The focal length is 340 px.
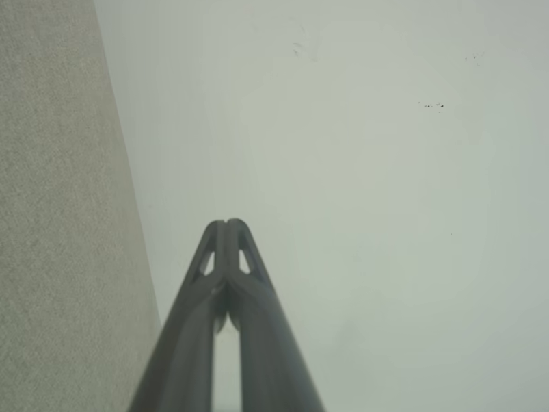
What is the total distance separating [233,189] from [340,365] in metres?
0.69

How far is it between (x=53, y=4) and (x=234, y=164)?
0.45 metres

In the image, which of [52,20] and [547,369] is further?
[547,369]

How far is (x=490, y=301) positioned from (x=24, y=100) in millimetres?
1070

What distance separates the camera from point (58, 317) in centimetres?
23.5

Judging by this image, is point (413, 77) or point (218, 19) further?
point (413, 77)

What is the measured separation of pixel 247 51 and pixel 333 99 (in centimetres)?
17.5

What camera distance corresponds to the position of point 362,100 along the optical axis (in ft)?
2.03

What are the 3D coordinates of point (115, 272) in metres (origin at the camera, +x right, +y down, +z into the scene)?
(-0.170, 0.071, 0.340)

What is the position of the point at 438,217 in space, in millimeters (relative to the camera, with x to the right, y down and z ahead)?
(358, 25, 766)

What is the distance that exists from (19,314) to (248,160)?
19.93 inches

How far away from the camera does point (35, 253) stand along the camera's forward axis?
20.9cm

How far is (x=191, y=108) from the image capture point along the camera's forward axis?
1.951 ft

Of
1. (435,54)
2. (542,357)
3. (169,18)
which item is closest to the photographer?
(169,18)

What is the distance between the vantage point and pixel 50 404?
0.23 metres

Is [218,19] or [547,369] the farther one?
[547,369]

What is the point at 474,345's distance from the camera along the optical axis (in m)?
0.97

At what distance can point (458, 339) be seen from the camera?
97.7 centimetres

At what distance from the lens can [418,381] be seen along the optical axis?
102.5cm

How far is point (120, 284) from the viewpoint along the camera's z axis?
0.36 m

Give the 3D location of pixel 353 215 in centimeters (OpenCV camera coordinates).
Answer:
(17.0, 2.0, 74.9)

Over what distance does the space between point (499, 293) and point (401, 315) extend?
0.817 ft

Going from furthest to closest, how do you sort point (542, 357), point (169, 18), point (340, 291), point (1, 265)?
point (542, 357), point (340, 291), point (169, 18), point (1, 265)
